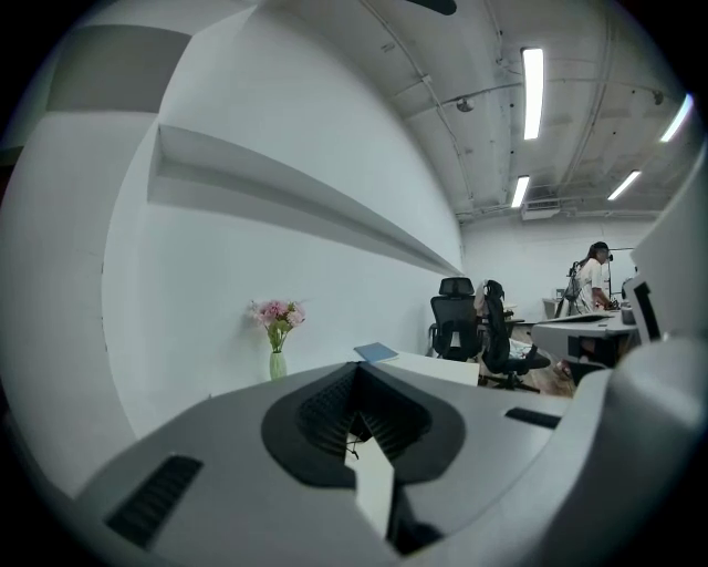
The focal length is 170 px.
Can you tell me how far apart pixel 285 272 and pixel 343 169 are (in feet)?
1.617

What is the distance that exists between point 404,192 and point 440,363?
1.147 meters

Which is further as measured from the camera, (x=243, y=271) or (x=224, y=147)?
(x=243, y=271)

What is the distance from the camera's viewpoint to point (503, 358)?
101.8 centimetres

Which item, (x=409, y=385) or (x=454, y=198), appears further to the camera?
(x=454, y=198)

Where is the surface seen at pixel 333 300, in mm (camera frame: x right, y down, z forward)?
(-99, 85, 761)

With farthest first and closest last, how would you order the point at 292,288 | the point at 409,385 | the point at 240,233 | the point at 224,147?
the point at 292,288
the point at 240,233
the point at 224,147
the point at 409,385

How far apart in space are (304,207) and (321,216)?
92mm

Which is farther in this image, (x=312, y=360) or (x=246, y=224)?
(x=312, y=360)

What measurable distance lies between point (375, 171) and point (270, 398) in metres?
1.049

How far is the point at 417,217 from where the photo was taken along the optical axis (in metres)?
1.299

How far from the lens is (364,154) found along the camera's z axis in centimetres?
77.3

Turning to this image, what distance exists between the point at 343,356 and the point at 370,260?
21.96 inches

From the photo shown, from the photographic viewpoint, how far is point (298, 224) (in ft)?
2.071

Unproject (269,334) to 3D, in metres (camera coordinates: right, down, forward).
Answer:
(-0.248, 0.153, 0.441)

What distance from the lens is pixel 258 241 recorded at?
1.678 feet

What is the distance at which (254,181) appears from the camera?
1.578ft

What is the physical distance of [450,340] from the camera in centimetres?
148.3

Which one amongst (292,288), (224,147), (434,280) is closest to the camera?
(224,147)

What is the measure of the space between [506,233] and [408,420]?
5.809m

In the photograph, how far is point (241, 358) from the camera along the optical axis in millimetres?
444

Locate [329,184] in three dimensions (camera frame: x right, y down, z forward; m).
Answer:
(-0.097, -0.364, 0.566)

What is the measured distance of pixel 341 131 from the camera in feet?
2.105
